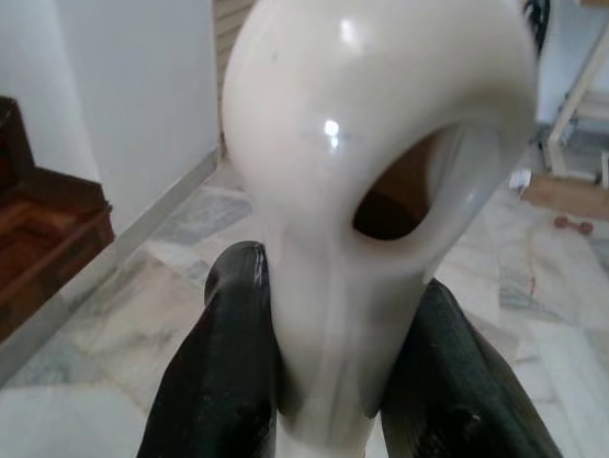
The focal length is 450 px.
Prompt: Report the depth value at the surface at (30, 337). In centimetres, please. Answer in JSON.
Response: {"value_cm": 89.2}

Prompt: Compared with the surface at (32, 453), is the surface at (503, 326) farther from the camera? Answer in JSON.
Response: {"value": true}

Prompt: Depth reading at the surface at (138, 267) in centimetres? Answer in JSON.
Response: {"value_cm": 114.2}

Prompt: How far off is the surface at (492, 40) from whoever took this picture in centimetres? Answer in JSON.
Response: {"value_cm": 6.4}

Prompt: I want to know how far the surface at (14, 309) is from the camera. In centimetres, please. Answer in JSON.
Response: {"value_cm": 84.2}

